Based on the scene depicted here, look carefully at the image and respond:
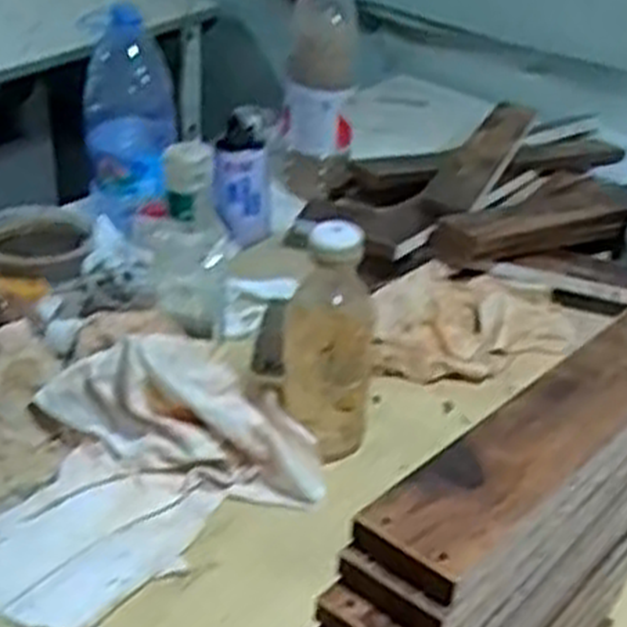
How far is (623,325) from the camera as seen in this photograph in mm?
618

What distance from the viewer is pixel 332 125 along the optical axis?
1.22 metres

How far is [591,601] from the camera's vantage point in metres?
0.65

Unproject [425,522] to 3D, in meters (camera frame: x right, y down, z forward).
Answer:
(0.052, 0.097, 0.452)

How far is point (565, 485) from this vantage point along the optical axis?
48.9cm

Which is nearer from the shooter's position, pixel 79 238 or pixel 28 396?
pixel 28 396

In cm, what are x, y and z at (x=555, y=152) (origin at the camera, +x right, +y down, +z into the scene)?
(34.4, -22.7, 141.8)

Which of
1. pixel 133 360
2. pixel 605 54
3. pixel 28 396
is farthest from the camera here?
pixel 605 54

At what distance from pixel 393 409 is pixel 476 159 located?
430 millimetres

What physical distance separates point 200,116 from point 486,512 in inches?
60.62

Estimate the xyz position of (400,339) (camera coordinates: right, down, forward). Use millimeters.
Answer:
(84, 25, 953)

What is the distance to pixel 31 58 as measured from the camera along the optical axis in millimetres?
1587

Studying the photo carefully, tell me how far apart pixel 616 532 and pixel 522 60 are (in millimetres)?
1171

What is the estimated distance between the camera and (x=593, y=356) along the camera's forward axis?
582 mm

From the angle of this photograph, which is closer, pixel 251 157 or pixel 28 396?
pixel 28 396

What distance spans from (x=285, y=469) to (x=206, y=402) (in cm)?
8.1

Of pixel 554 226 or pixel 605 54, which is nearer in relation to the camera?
pixel 554 226

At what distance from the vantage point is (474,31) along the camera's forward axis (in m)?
1.60

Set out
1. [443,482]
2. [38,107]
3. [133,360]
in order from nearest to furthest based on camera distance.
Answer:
1. [443,482]
2. [133,360]
3. [38,107]

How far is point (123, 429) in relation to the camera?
0.78 m

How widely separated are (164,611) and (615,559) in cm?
31.3

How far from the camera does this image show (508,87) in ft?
5.41

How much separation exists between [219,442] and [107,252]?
1.180 feet
